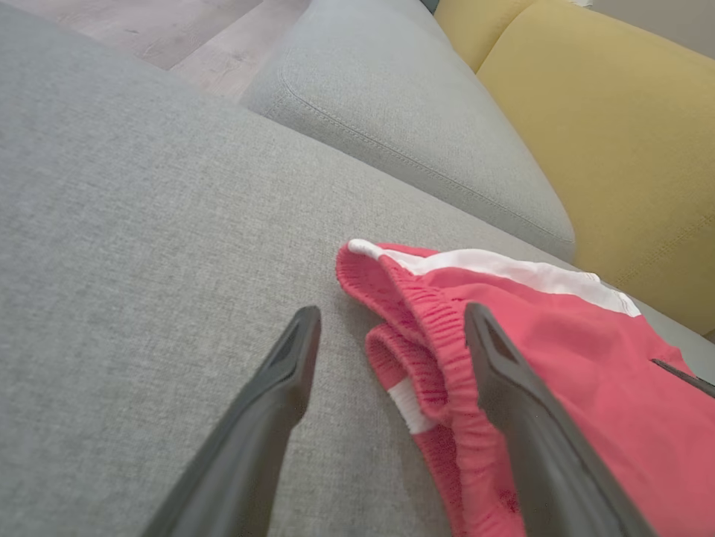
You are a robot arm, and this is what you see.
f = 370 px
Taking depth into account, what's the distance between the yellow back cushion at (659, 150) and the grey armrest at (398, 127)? 45.0 cm
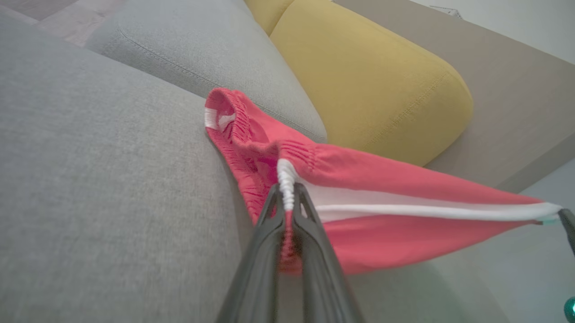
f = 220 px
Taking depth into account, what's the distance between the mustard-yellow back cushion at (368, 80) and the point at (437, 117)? 21.4 cm
